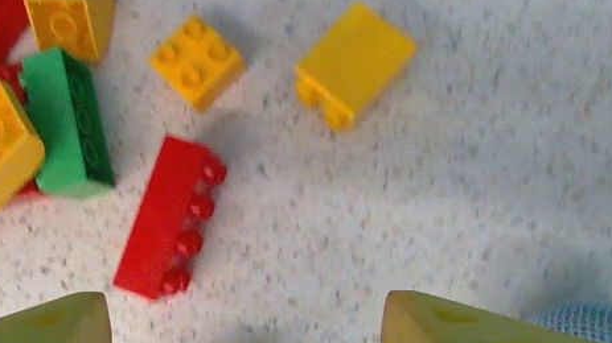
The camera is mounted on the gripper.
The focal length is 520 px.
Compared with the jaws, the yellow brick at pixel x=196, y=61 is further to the left in the image.
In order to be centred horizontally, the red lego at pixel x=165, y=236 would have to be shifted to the right.
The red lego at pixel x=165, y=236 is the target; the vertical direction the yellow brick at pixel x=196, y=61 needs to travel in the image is down.
